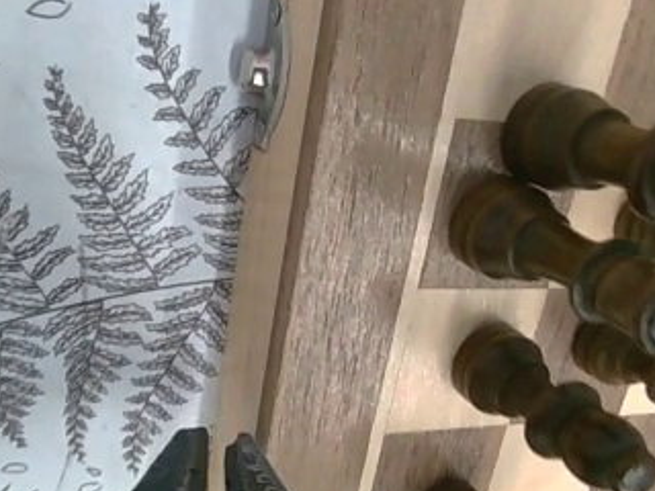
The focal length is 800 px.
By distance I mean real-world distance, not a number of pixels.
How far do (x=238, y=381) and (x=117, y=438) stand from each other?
0.029 m

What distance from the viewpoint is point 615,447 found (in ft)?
0.421

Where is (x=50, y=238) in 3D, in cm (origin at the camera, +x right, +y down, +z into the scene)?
(-5.1, -0.1, 14.2)

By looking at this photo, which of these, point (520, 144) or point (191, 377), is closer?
point (520, 144)

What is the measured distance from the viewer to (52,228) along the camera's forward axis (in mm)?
141

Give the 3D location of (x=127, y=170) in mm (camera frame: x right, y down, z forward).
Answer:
(-36, -14, 145)

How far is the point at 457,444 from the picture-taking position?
0.167m

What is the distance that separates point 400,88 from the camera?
5.32 inches

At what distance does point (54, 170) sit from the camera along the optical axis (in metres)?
0.139

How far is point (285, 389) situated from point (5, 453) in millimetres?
59

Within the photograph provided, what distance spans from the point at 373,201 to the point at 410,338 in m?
0.029

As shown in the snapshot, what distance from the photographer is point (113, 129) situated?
0.141 m

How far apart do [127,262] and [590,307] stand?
0.267ft

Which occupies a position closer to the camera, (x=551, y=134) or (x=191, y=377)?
(x=551, y=134)

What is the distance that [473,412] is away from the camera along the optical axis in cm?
16.5

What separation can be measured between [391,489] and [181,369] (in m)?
0.050

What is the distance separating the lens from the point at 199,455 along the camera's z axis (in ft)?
0.419

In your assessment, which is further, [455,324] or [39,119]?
[455,324]

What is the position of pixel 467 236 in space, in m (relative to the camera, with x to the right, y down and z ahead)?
(0.024, -0.001, 0.146)

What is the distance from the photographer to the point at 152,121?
144mm
